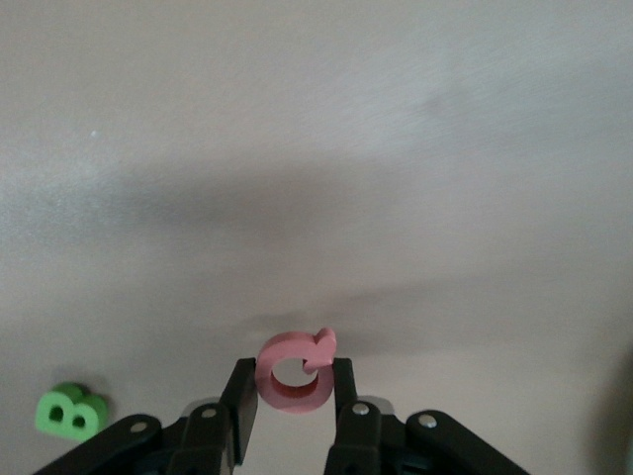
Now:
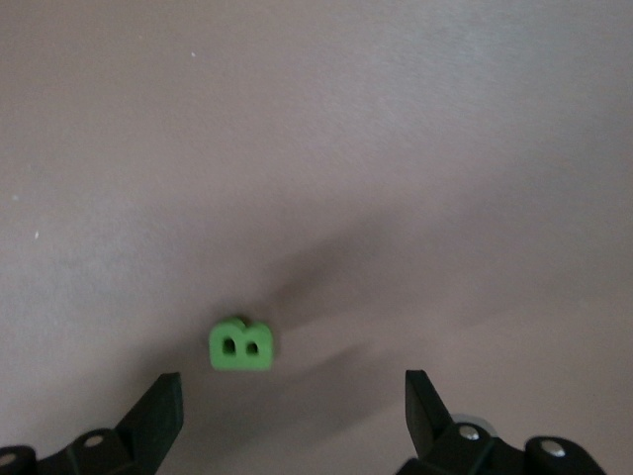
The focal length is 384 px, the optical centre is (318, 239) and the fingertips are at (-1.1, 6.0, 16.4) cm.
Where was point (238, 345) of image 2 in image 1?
[66, 416]
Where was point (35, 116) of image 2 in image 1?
out of view
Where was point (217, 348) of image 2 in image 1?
[44, 413]
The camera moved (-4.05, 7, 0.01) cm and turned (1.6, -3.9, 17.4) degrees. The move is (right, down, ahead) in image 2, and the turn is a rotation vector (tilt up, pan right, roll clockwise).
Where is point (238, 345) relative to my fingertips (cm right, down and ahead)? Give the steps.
Same point in image 1: (66, 416)
Lens distortion: small
Corrected for the turn = (66, 416) rotated by (-1.6, 3.9, -17.4) degrees = (161, 485)
Shift in y = 485 - 345 = 140 px
Pixels from centre = 485 - 239 = 246 px
Depth = (focal length * move down - pixels from centre * move ahead) / shift = (384 * 7 - 246 * 0.01) / 140 = (2688 - 2.46) / 140 = 2685.54 / 140 = 19.2 cm
Right of the camera = (x - centre x) * depth / focal length = (238 - 318) * 19.2 / 384 = -4.0 cm
Down from the camera = (y - centre y) * depth / focal length = (345 - 239) * 19.2 / 384 = 5.3 cm
Offset = (right, down, depth) - fingertips = (-4.0, 5.3, 19.2) - (-1.1, 6.0, 16.4) = (-2.9, -0.7, 2.8) cm
Would the fingertips close on that exact spot? no
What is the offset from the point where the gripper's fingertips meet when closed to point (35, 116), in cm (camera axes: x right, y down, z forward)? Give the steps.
Same point in image 1: out of view, so can't triangulate
Depth by eye: about 18.2 cm
Right of the camera: about -13.6 cm
Down from the camera: about -5.9 cm
Offset = (right, down, depth) - fingertips = (-13.6, -5.9, 18.2) - (-1.1, 6.0, 16.4) = (-12.5, -11.9, 1.8) cm
Would the fingertips close on that exact spot? no
